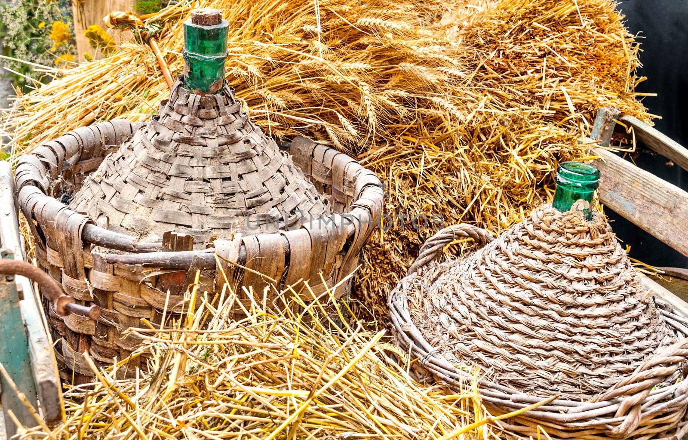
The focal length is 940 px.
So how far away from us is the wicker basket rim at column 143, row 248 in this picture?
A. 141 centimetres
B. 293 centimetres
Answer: A
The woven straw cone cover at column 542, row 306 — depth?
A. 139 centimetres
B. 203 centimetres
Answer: A
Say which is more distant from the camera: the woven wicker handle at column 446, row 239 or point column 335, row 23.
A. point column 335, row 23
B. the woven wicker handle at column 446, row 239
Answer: A
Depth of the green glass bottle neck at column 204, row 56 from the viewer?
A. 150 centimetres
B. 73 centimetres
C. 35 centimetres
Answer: A
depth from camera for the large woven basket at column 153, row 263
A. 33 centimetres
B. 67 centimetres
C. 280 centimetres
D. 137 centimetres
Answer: D
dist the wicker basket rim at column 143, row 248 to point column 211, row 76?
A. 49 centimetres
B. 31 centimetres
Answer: B
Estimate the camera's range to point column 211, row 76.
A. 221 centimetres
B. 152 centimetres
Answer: B
